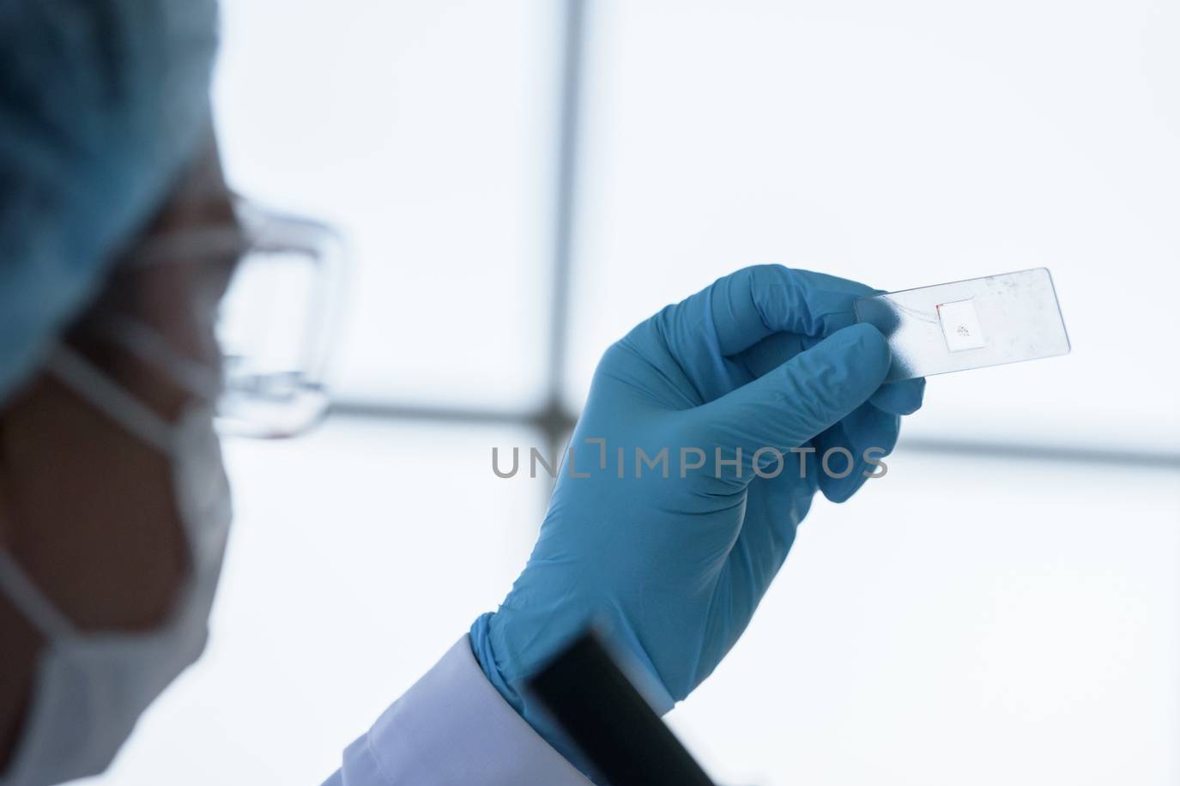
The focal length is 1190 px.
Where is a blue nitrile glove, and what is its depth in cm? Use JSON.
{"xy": [702, 512], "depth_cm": 37.5}
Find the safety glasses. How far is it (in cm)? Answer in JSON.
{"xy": [251, 316], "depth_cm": 26.2}
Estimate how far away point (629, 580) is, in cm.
36.9
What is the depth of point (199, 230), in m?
0.239
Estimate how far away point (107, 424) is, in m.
0.234
